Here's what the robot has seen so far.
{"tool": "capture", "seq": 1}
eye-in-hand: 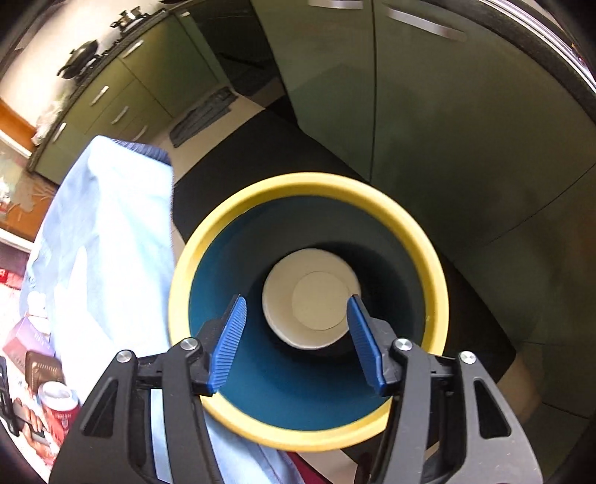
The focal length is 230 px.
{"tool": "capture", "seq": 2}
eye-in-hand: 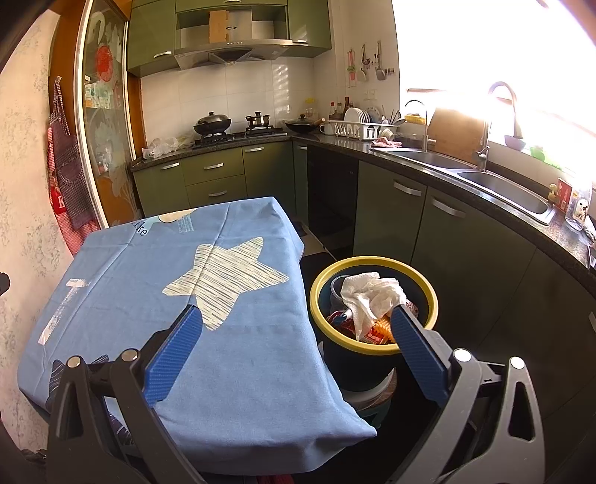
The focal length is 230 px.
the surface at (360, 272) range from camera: 47cm
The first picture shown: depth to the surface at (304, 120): 86cm
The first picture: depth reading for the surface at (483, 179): 32cm
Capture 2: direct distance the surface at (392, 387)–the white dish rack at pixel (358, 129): 132cm
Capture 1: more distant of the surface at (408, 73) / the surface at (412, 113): the surface at (412, 113)
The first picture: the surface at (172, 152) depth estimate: 123cm
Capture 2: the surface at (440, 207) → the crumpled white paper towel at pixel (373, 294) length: 40cm
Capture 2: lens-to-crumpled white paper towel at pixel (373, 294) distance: 37cm
